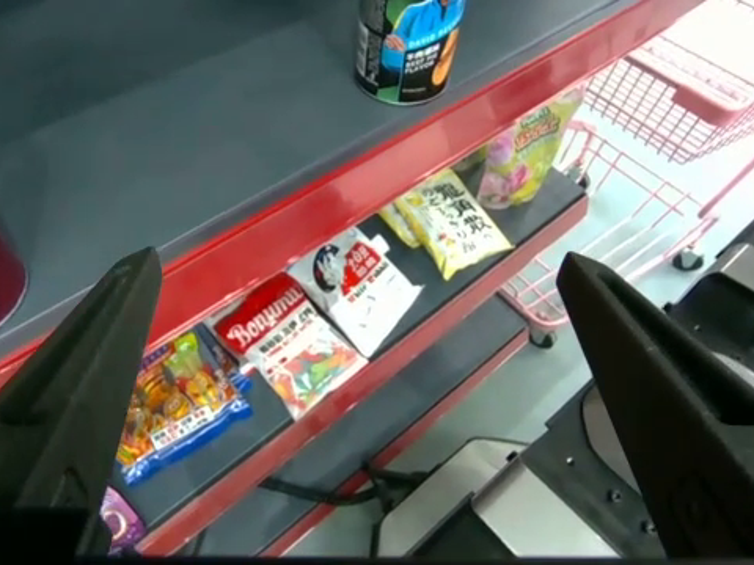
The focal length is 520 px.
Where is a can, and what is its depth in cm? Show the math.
Position in the image: (407, 33)
Opposite edges: (357, 52), (454, 52)
Size in the image = 454 − 357 = 97 px
Actual size ≈ 6.2 cm
Distance = focal length × actual size / size in the image = 520 × 6.2 / 97 = 33.2 cm
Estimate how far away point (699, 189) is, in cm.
147.9
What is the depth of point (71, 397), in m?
0.08
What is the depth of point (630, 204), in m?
1.49
